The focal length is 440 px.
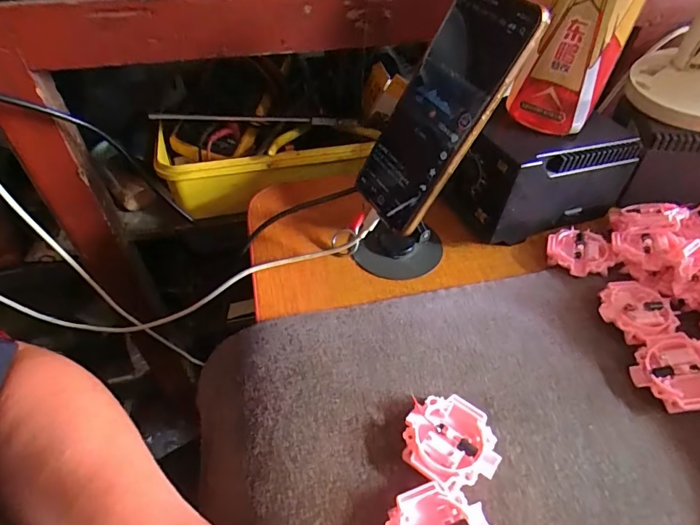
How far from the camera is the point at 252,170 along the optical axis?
47.6 cm

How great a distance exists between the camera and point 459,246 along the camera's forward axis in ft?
1.338

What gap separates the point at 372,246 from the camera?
0.402 metres

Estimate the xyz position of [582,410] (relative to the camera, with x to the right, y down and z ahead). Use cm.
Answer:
(15.4, 9.8, 29.2)

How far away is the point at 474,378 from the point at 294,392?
12.4 centimetres

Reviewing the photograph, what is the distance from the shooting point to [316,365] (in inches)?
12.12

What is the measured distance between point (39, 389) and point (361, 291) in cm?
23.1

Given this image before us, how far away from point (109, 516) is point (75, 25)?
13.23 inches

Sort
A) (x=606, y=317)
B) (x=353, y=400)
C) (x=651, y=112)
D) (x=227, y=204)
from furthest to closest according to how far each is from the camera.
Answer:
(x=227, y=204) > (x=651, y=112) > (x=606, y=317) > (x=353, y=400)

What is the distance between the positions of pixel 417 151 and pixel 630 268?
8.30 inches

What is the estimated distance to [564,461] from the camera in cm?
26.9

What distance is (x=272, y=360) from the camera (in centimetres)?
31.2

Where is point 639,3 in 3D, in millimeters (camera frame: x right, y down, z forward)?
(204, -182, 311)

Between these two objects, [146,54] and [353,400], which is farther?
[146,54]

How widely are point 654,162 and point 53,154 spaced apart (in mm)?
572

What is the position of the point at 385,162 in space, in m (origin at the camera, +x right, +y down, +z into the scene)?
(0.028, -0.078, 0.347)

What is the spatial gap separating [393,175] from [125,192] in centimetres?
31.9

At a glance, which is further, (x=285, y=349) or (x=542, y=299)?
(x=542, y=299)

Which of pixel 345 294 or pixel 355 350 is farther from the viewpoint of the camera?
pixel 345 294

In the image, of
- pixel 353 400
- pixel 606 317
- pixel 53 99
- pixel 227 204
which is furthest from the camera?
pixel 227 204

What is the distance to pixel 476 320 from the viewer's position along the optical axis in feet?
1.113

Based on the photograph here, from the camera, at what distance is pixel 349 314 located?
34.3 cm

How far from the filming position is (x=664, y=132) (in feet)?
1.330
